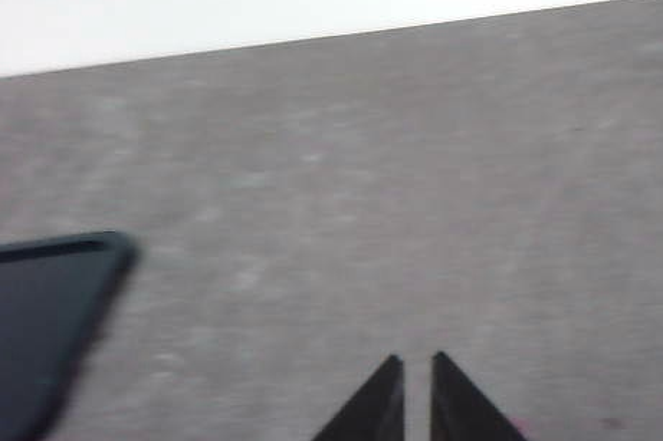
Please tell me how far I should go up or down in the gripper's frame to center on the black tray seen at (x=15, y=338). Down: 100 millimetres.
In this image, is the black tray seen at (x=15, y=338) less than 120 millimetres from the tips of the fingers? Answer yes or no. No.
